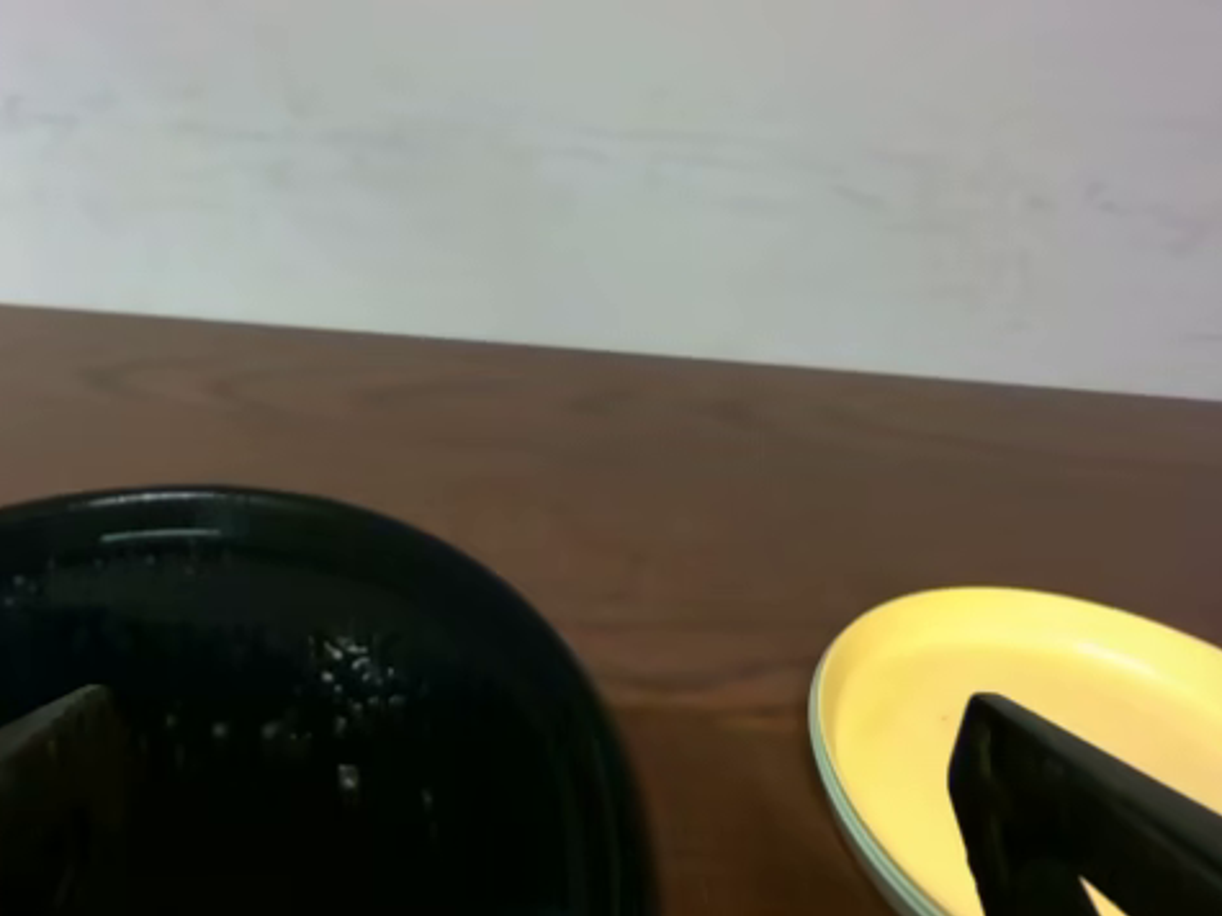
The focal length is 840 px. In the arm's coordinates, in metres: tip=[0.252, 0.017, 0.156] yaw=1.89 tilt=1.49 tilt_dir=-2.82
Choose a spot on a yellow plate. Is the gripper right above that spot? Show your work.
Yellow plate: at (1192, 716)
Spot straight below the gripper: below the picture
Error right in the picture ≈ 0.253 m
Error up in the picture ≈ 0.165 m
Picture right, in the arm's axes = (cos(yaw), sin(yaw)) = (cos(1.89), sin(1.89)) = (-0.314, 0.949)
Picture up, in the arm's axes = (-sin(yaw), cos(yaw)) = (-0.949, -0.314)
Move = error right · picture right + error up · picture up = 0.253 · (-0.314, 0.949) + 0.165 · (-0.949, -0.314) = (-0.236, 0.188) m
Goal = tip + move = (0.252, 0.017) + (-0.236, 0.188) = (0.016, 0.205) m
Length of the move = √((-0.236)² + 0.188²) = 0.302 m
Lined up (within 0.02 m)? 0.302 ≥ 0.02, so no
